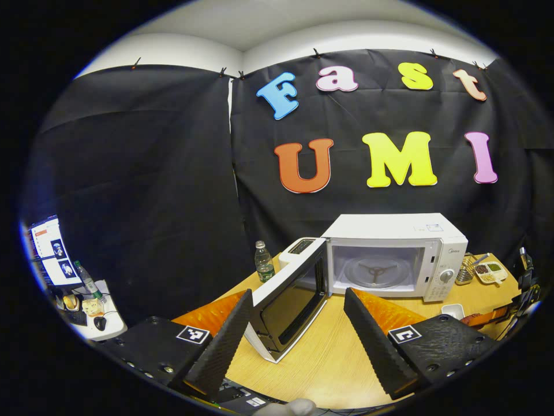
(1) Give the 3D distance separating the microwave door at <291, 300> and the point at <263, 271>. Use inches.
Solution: about 9.5 in
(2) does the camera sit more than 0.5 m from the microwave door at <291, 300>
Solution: no
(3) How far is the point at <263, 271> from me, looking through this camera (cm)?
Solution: about 56.4 cm
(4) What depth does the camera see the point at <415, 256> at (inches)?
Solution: about 16.6 in
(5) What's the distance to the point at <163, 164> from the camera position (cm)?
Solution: about 76.3 cm
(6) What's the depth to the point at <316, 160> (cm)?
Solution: about 84.5 cm
